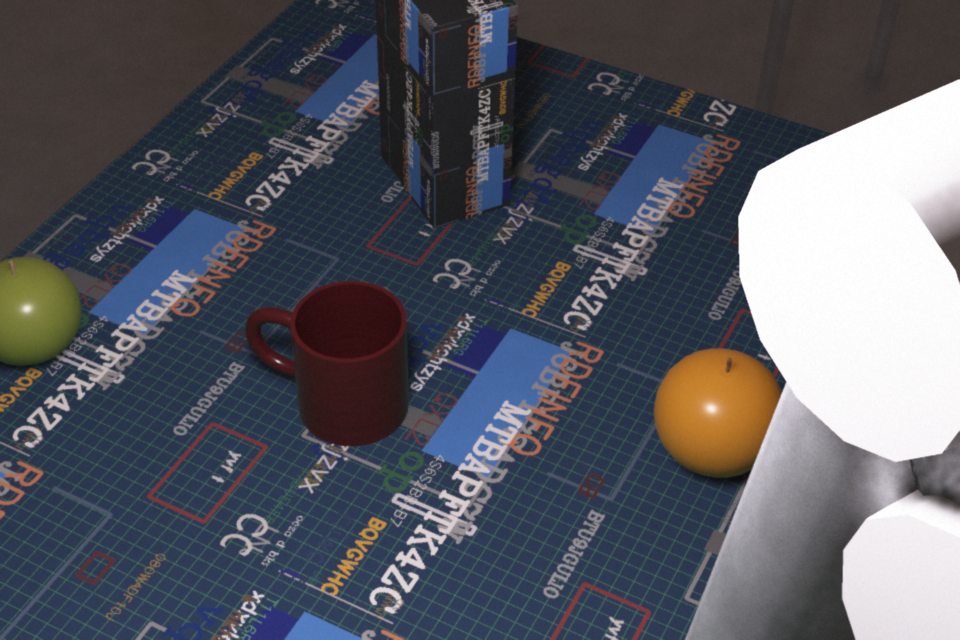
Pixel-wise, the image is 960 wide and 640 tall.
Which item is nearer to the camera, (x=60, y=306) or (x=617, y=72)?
(x=60, y=306)

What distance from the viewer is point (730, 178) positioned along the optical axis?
112.4 centimetres

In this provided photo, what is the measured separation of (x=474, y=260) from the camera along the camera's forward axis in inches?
41.49

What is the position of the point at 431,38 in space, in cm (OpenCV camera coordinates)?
(-3.1, -18.1, 96.4)

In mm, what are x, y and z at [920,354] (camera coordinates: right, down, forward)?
(105, 8, 359)

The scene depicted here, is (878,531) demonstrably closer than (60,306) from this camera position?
Yes

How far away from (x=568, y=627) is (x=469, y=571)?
0.220 feet

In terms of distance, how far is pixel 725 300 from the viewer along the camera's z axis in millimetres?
1029

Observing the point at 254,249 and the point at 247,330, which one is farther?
the point at 254,249

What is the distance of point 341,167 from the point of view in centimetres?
112.5

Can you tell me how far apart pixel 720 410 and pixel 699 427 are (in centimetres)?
1.6

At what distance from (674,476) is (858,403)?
0.535 metres

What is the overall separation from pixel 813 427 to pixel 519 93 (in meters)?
0.794

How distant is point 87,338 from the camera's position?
0.993 metres

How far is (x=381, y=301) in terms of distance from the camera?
927 mm

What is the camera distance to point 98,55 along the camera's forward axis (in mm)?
2469

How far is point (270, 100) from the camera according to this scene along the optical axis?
1184 mm

